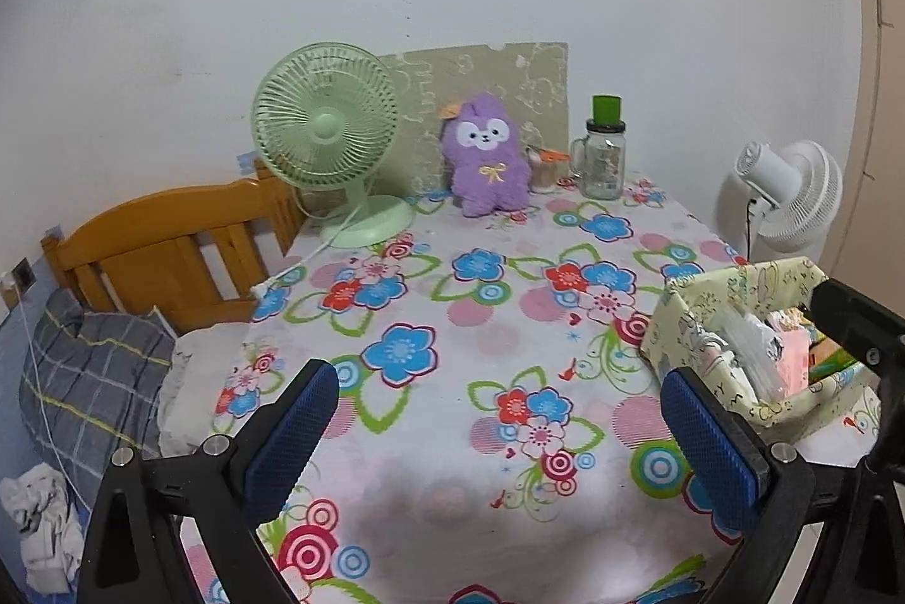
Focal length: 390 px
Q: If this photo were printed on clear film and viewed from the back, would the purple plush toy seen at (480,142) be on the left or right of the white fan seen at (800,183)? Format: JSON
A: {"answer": "right"}
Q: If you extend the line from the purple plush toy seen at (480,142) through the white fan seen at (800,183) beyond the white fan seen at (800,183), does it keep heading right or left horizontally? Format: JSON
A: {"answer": "right"}
